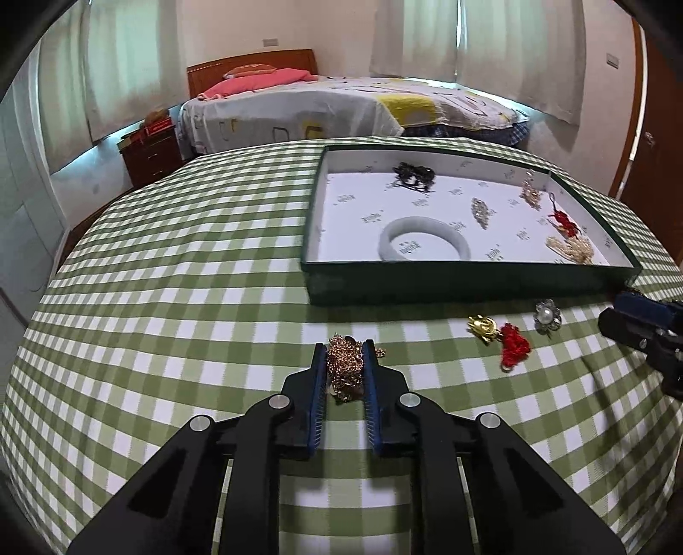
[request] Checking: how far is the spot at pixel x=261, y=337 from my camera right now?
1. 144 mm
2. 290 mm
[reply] 1
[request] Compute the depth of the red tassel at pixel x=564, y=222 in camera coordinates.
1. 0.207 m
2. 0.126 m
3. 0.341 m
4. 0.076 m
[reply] 1
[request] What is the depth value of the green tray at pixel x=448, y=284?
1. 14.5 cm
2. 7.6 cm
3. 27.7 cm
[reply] 1
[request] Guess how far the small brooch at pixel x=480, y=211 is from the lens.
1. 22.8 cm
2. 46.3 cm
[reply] 1
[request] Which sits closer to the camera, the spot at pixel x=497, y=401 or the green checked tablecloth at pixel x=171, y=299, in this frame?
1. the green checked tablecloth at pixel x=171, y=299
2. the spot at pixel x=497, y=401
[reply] 2
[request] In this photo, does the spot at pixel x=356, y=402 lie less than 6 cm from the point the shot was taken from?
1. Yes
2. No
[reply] 2
